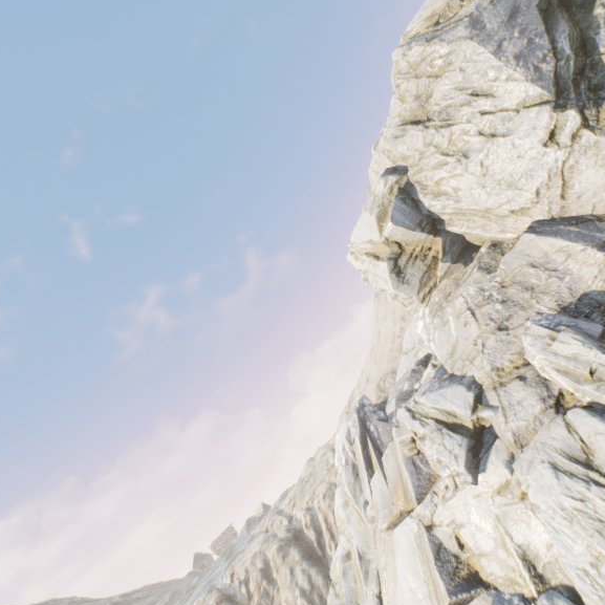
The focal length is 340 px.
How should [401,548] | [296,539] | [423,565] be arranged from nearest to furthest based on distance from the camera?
[423,565] < [401,548] < [296,539]

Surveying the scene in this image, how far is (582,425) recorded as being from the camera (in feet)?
39.5

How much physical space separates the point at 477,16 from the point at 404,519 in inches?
1038

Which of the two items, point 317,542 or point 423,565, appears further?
point 317,542

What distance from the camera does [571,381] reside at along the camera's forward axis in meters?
12.6

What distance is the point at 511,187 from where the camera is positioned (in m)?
17.2

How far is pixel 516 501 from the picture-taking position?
13.7 meters

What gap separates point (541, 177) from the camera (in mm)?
16047

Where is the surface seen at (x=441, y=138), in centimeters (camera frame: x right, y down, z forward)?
(799, -942, 1932)

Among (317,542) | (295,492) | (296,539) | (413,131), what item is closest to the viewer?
(413,131)

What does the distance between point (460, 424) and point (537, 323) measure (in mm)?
6128

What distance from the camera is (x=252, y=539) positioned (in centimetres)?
4635

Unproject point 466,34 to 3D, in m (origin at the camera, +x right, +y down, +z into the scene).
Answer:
(8.38, -13.78, 17.20)

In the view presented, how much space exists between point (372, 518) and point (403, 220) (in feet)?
61.4

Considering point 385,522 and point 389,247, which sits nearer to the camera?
point 385,522

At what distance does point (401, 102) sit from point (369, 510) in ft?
85.4

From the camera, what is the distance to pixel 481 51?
16.6 m

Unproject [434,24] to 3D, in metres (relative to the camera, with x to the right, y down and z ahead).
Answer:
(8.10, -17.09, 20.55)

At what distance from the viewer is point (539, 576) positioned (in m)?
12.1

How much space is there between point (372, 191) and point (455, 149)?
27.4ft

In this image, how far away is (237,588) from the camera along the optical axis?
110ft

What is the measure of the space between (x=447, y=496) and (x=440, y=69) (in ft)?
73.6

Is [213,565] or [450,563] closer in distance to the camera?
[450,563]
